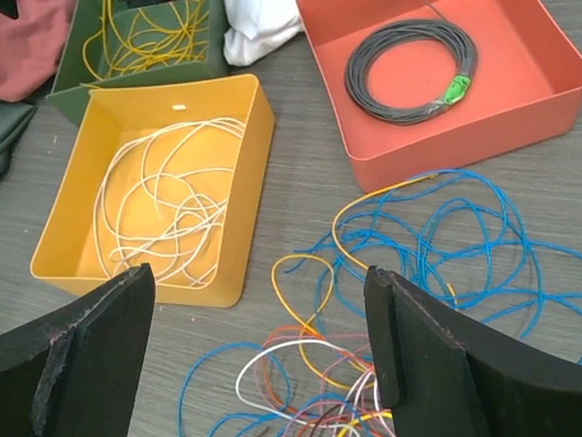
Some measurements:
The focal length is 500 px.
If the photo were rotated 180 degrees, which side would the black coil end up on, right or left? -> left
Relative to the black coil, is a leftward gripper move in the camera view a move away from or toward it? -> away from
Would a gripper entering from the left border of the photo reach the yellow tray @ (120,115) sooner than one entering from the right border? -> yes
